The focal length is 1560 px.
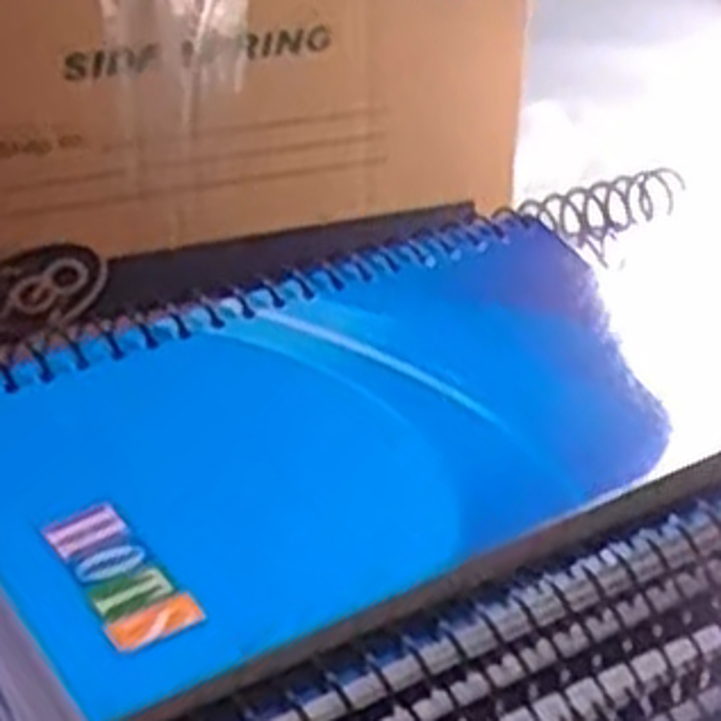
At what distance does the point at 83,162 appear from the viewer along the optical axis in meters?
0.584

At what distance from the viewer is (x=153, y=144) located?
0.590 meters

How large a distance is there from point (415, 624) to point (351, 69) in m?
0.392

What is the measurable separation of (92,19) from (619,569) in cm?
36.6

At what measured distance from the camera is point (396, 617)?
0.776 feet

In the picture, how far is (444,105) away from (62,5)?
0.519 feet

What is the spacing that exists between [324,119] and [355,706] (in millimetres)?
403

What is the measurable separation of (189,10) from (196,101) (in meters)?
0.036

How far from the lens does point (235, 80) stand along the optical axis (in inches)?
23.07

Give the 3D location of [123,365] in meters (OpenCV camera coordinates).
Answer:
(-0.042, 0.001, 0.283)

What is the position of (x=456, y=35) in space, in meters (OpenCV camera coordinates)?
(0.037, -0.128, 0.605)

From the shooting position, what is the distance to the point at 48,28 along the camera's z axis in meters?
0.547

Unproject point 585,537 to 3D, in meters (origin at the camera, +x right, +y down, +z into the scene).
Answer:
(0.036, 0.029, 0.252)

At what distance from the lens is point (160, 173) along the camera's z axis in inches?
23.56

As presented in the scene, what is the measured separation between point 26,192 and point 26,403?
12.61 inches

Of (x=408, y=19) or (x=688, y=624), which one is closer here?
(x=688, y=624)

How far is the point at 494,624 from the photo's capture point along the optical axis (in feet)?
0.791

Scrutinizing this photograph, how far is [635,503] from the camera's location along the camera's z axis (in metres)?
0.255

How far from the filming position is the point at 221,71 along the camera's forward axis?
0.583m
